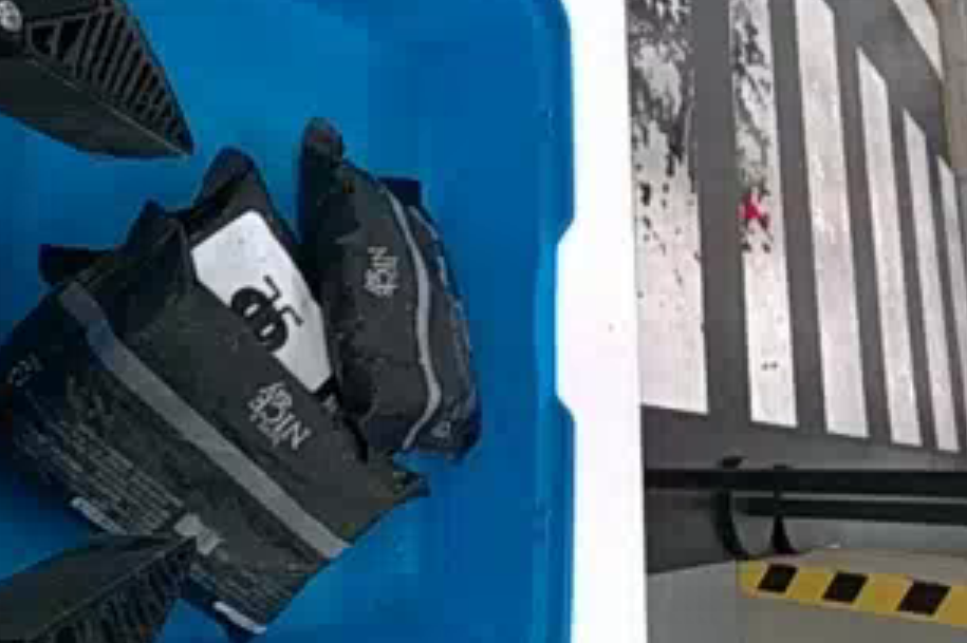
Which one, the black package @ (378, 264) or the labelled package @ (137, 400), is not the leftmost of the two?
the black package
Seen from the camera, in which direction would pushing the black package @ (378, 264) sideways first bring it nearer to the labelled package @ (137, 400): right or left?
left
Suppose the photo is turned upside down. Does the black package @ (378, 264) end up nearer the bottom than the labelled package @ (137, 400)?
yes
